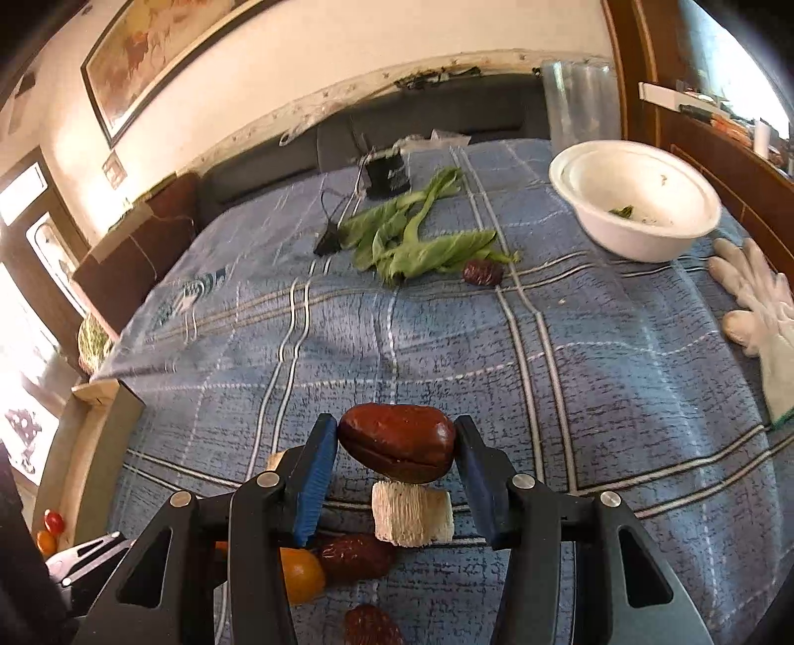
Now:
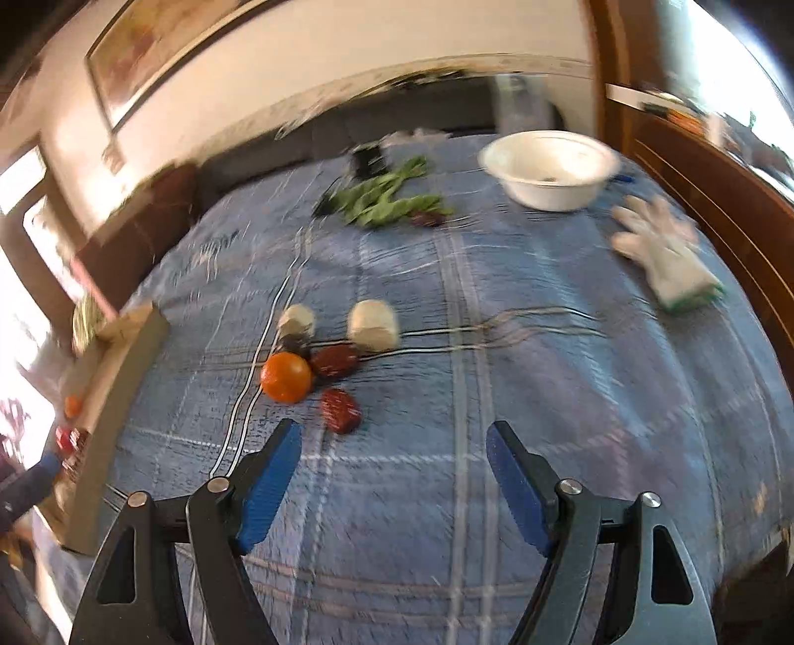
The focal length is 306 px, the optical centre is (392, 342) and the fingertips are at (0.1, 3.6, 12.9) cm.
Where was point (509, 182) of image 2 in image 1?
[587, 216]
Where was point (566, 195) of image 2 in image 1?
[669, 245]
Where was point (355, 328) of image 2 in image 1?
[391, 514]
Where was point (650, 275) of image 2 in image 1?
[765, 377]
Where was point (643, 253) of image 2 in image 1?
[758, 342]
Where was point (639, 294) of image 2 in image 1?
[760, 417]
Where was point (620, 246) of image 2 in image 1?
[732, 329]
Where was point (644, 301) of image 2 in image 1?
[762, 427]
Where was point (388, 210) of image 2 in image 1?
[421, 255]
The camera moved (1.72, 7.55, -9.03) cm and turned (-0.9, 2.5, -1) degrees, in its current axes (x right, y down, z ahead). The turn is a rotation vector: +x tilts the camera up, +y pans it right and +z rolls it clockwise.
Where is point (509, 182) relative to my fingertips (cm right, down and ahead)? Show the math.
In image 1: (587, 216)
Lens distortion: too large to triangulate
Estimated depth: about 26.0 cm
Right of the camera: about 11.8 cm
Down from the camera: about -16.1 cm
From the fingertips = (right, down, depth) - fingertips = (11.8, -16.1, 26.0) - (0.1, 3.6, 12.9) = (11.7, -19.7, 13.1) cm
Between the fingers? no
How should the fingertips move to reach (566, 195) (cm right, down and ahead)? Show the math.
In image 1: (669, 245)
Lens distortion: too large to triangulate
Estimated depth: about 22.9 cm
Right of the camera: about 16.5 cm
Down from the camera: about -13.9 cm
From the fingertips = (right, down, depth) - fingertips = (16.5, -13.9, 22.9) - (0.1, 3.6, 12.9) = (16.4, -17.5, 10.0) cm
Between the fingers? no
